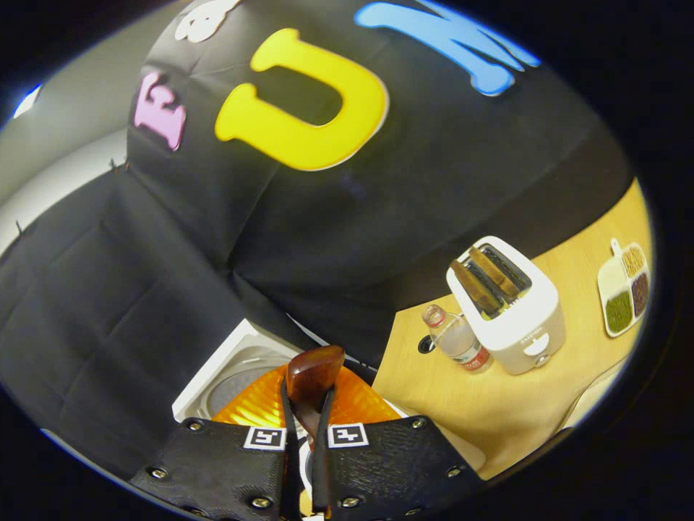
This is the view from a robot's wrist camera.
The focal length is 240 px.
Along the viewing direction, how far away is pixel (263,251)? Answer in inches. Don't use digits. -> twenty-three inches
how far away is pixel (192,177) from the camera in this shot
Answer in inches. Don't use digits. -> eighteen inches
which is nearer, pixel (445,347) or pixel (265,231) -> pixel (445,347)
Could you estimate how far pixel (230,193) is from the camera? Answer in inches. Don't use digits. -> nineteen inches
